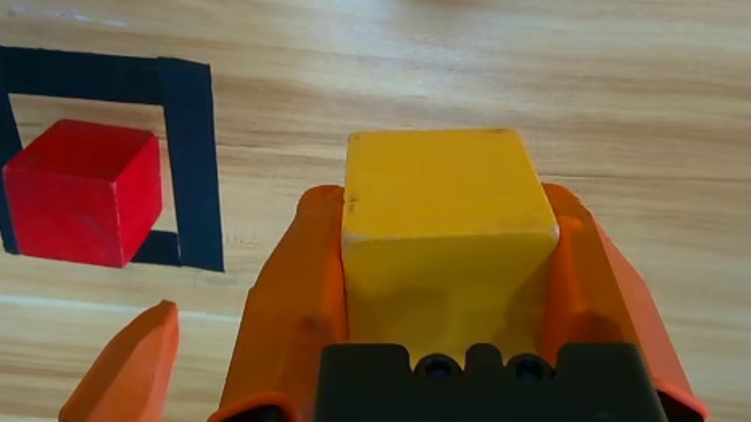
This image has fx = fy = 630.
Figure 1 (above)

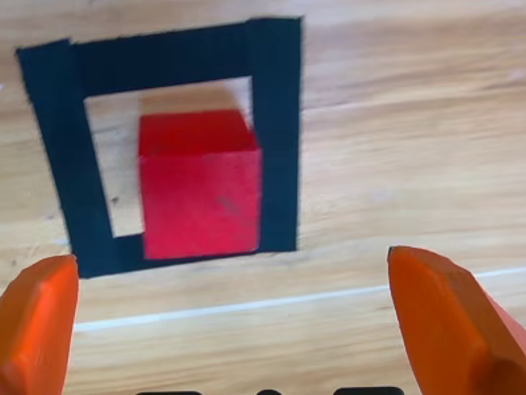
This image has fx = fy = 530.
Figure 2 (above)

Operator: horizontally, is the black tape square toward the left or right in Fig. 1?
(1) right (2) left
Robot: (2) left
